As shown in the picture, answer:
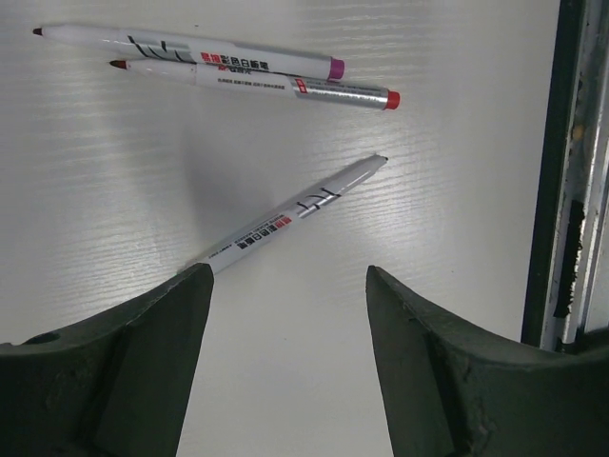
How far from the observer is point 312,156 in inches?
7.62

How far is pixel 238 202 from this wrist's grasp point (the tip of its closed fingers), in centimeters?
6.4

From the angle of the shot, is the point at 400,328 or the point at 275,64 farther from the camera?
the point at 275,64

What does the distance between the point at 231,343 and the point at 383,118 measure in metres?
0.151

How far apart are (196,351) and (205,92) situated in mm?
116

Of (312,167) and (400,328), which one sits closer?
(400,328)

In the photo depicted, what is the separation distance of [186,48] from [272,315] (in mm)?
144

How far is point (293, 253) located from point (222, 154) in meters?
0.065

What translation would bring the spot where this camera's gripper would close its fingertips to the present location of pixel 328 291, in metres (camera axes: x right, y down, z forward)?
(0.014, 0.017, 0.070)

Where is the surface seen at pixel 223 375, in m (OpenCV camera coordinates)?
(-0.047, 0.085, 0.220)

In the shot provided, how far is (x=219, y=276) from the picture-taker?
20.1cm

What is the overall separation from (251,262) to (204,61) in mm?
101

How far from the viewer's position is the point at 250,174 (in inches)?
7.44

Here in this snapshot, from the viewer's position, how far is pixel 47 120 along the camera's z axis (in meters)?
0.162

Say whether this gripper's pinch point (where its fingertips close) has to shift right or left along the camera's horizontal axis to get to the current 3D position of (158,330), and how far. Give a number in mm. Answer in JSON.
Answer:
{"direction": "left", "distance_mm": 39}

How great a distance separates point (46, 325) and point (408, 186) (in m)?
0.206

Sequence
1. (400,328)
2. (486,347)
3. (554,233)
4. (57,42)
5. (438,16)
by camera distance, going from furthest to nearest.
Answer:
(554,233) → (438,16) → (57,42) → (400,328) → (486,347)

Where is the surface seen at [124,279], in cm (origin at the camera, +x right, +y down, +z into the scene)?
(-9.2, 2.5, 19.0)

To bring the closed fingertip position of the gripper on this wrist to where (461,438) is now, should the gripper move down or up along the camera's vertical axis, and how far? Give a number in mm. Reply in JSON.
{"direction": "down", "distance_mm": 19}

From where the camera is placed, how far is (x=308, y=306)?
21.9 cm

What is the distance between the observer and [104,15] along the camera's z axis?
156mm

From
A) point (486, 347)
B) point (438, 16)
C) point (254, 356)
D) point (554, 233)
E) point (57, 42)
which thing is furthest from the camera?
point (554, 233)

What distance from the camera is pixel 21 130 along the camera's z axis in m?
0.161

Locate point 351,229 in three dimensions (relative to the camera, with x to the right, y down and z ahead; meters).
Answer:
(0.027, -0.001, 0.211)

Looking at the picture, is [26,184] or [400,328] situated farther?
[26,184]

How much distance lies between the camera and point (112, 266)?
187mm

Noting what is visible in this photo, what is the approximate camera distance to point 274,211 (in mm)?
197
